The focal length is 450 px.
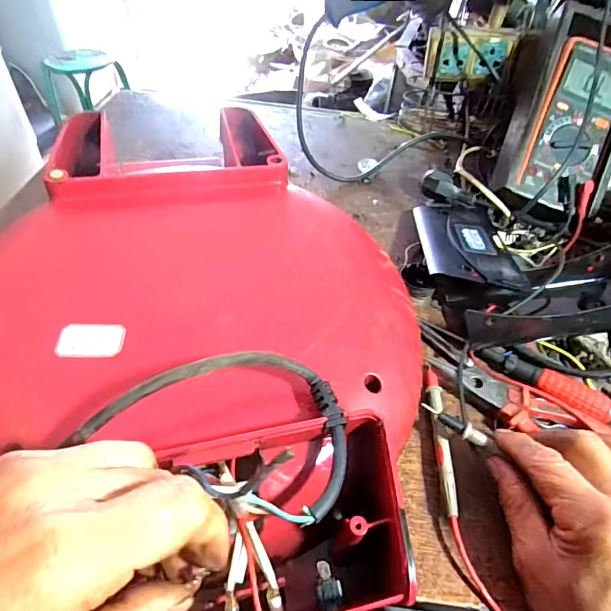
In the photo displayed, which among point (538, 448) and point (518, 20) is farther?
point (518, 20)

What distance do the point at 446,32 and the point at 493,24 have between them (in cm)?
6.7

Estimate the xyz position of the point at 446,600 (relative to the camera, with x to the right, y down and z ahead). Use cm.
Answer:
(8.1, 16.9, 25.8)

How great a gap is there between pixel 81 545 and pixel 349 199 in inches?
17.66

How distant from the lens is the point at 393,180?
0.55 metres

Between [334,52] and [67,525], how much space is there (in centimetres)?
226.2

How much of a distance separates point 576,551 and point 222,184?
343 mm

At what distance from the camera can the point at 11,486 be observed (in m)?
0.14

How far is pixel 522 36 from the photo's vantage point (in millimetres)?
519

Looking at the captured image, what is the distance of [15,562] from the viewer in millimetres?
123

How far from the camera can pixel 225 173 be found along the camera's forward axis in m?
0.39

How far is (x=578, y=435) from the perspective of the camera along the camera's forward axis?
262mm

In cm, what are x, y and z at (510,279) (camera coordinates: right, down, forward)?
(16.8, -2.1, 37.0)

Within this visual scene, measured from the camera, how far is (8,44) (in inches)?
79.11

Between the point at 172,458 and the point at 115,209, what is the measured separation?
0.725 feet

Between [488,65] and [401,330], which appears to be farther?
[488,65]

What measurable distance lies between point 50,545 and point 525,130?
52.0cm

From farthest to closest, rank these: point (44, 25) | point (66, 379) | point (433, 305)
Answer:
point (44, 25) → point (433, 305) → point (66, 379)

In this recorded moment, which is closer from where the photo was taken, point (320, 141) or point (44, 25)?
point (320, 141)

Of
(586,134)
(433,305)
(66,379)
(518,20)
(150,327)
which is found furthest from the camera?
(518,20)

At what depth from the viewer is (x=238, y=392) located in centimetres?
26.2

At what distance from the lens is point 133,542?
5.54 inches

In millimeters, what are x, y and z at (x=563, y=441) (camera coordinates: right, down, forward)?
(154, 81, 268)
